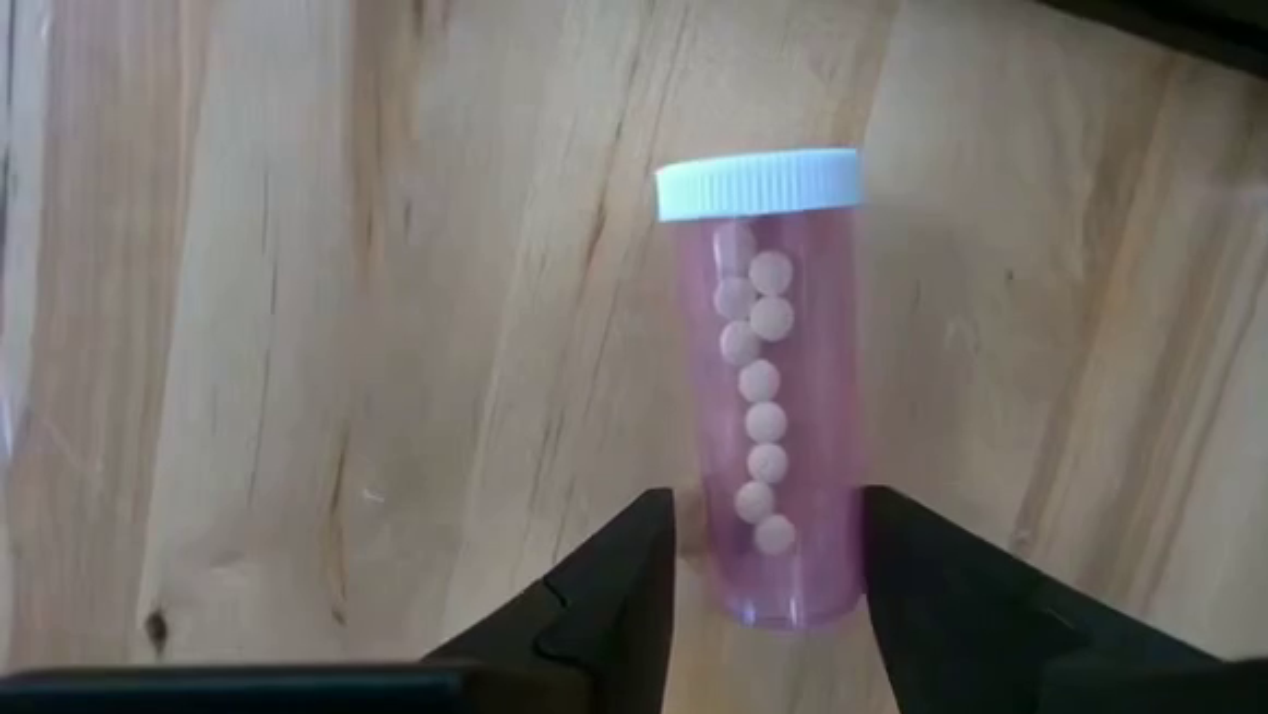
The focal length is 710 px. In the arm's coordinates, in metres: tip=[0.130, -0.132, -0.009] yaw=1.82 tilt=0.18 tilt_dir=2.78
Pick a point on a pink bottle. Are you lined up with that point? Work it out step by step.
Pink bottle: pixel (778, 415)
Spot straight below the gripper: (779, 512)
Offset right in the picture ≈ -0.003 m
Offset up in the picture ≈ 0.017 m
Picture right, in the arm's axes = (cos(yaw), sin(yaw)) = (cos(1.82), sin(1.82)) = (-0.247, 0.969)
Picture up, in the arm's axes = (-sin(yaw), cos(yaw)) = (-0.969, -0.247)
Move = offset right × picture right + offset up × picture up = -0.003 × (-0.247, 0.969) + 0.017 × (-0.969, -0.247) = (-0.016, -0.007) m
Goal = tip + move = (0.130, -0.132) + (-0.016, -0.007) = (0.114, -0.139) m
Length of the move = √((-0.016)² + (-0.007)²) = 0.017 m
Lined up (within 0.02 m)? 0.017 < 0.02, so yes
